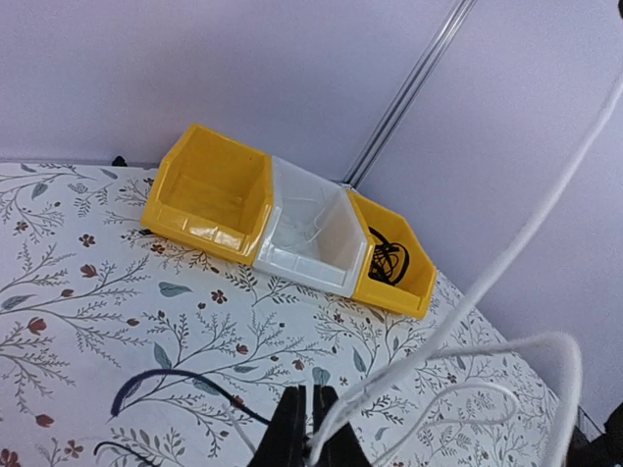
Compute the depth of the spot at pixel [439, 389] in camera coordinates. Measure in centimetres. 36.0cm
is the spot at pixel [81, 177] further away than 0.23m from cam yes
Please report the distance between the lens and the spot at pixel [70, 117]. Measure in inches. 12.9in
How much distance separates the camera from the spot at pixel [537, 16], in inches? 20.2in
